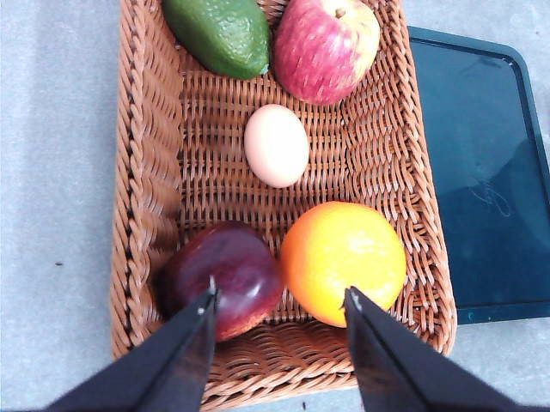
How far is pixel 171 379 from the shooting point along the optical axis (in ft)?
0.272

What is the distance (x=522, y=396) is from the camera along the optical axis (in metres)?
0.320

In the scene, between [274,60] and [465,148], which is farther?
[465,148]

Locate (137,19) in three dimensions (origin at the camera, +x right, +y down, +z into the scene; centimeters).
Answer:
(-8.7, -10.9, 23.0)

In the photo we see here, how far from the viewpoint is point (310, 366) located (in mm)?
209

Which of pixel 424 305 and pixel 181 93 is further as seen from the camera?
pixel 181 93

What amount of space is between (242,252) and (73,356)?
0.406 feet

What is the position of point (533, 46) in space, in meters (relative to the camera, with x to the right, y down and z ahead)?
(0.276, -0.178, 0.437)

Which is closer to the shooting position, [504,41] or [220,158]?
[220,158]

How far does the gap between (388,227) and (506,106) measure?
0.248 metres

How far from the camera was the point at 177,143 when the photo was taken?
268mm

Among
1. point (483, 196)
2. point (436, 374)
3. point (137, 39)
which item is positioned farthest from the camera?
point (483, 196)

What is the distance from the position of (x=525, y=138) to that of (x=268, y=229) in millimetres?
287

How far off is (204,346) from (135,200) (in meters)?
0.118

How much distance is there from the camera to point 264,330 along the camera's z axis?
0.831 ft

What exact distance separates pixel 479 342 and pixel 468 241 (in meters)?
0.083

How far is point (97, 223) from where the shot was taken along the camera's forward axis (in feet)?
0.834

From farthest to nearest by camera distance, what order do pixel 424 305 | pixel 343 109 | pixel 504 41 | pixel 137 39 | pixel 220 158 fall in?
pixel 504 41 → pixel 343 109 → pixel 220 158 → pixel 424 305 → pixel 137 39

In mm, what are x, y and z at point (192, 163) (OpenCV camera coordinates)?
(-65, -29, 272)

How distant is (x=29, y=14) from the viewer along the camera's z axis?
0.275 meters

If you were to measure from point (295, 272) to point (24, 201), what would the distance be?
6.87 inches

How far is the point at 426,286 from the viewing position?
9.97 inches

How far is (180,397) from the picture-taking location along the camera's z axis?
0.089m
